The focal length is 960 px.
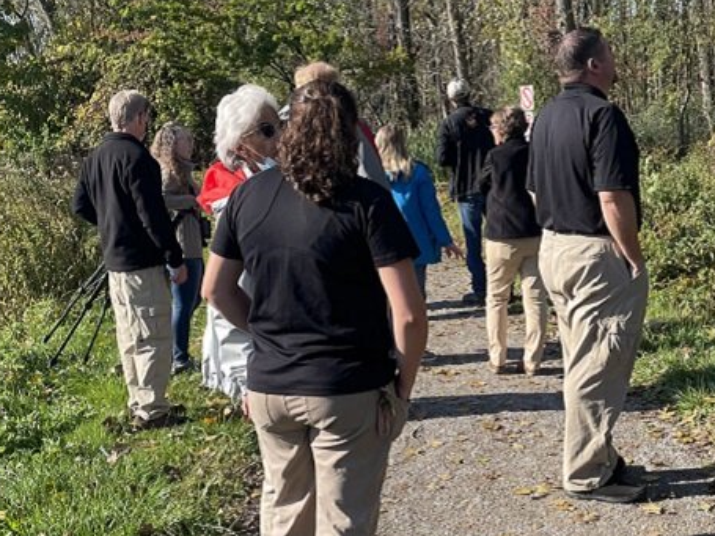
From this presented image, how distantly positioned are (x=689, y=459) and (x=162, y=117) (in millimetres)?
17809

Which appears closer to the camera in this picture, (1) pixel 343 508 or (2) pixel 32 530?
(1) pixel 343 508

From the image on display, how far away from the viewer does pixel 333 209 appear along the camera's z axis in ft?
10.1

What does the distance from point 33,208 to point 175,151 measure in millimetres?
4094

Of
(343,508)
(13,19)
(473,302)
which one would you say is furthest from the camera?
(13,19)

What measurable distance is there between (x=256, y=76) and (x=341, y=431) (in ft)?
60.6

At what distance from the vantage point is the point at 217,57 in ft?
66.2

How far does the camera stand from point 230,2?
19.8m

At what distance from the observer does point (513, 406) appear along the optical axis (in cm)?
668

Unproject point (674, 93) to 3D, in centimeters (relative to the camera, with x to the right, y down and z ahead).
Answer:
(748, -412, 2221)

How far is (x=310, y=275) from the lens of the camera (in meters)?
3.09

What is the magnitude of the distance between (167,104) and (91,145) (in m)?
2.22

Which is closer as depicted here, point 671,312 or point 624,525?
point 624,525

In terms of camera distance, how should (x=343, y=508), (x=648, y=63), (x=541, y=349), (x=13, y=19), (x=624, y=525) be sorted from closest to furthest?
(x=343, y=508)
(x=624, y=525)
(x=541, y=349)
(x=648, y=63)
(x=13, y=19)

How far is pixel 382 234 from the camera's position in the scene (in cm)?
303

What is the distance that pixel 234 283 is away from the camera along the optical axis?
3.50 meters

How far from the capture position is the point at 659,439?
577 centimetres

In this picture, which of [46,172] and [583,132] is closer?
[583,132]

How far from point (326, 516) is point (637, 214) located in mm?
2332

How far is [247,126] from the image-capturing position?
4.03 metres

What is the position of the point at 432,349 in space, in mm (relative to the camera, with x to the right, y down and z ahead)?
(672, 727, 8465)

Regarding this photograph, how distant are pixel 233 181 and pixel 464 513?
6.91ft

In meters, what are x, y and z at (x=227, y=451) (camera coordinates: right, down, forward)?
(-0.79, 1.12, 5.89)
